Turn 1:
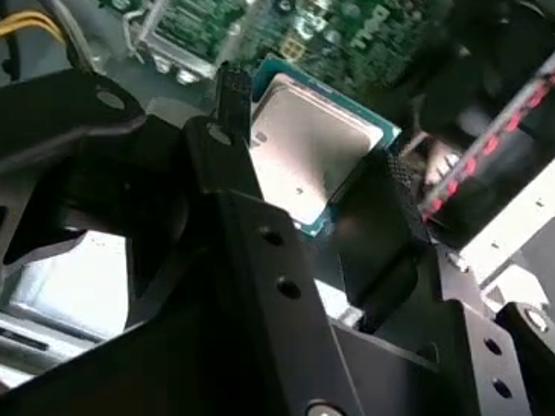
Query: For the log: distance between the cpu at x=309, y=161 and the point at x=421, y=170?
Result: 4.8 inches.
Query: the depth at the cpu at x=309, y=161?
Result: 6.1 inches.
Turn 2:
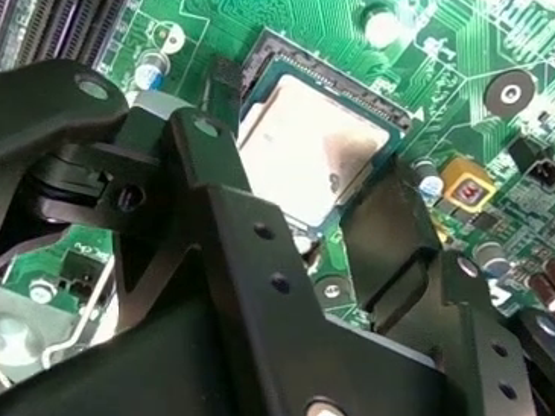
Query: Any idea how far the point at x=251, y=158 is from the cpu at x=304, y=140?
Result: 0.5 inches.
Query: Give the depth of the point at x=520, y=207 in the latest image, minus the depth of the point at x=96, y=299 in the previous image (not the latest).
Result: -3.5 inches.
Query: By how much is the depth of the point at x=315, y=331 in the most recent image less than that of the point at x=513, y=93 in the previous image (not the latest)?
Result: 5.9 inches.
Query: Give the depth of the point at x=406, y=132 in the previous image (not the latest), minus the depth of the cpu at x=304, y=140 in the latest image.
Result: 5.6 inches.
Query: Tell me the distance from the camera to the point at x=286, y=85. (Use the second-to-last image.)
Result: 5.7 inches.
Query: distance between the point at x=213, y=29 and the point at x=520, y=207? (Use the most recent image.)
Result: 3.8 inches.
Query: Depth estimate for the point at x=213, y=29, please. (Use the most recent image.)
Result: 5.4 inches.
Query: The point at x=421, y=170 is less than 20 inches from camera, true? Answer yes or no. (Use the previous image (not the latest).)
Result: Yes.
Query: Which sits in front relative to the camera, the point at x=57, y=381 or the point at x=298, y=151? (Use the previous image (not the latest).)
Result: The point at x=57, y=381.
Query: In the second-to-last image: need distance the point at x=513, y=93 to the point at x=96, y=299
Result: 7.4 inches.
